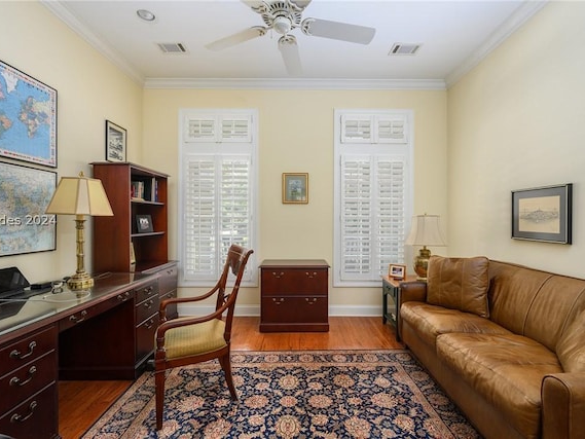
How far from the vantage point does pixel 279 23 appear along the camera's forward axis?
2.00 meters

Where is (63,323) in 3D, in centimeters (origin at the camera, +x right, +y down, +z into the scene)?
(-133, 60, 170)

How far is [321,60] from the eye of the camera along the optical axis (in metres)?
3.33

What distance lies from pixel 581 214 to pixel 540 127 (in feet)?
2.66

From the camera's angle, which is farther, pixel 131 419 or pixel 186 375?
pixel 186 375

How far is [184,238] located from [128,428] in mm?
2304

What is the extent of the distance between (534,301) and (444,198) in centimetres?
201

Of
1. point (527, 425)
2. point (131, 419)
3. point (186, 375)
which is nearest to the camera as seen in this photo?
point (527, 425)

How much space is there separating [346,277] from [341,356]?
1251 mm

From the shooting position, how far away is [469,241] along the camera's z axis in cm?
339

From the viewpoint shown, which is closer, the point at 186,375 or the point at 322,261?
the point at 186,375

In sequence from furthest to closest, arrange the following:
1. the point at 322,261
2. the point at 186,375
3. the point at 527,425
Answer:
the point at 322,261 > the point at 186,375 > the point at 527,425

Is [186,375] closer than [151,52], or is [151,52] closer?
[186,375]

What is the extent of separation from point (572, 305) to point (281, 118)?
343cm

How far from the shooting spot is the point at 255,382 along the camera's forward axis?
7.76 feet

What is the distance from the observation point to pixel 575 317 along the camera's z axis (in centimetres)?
178

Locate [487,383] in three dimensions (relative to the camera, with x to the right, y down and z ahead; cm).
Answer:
(108, 91, 157)

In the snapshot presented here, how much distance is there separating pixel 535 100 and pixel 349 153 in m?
1.96

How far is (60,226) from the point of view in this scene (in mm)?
2470

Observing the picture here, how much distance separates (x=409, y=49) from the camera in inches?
123

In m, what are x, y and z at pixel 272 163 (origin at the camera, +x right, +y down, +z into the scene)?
(-0.26, -0.75, 3.89)

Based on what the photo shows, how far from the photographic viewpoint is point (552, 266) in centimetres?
226

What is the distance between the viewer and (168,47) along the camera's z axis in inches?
123
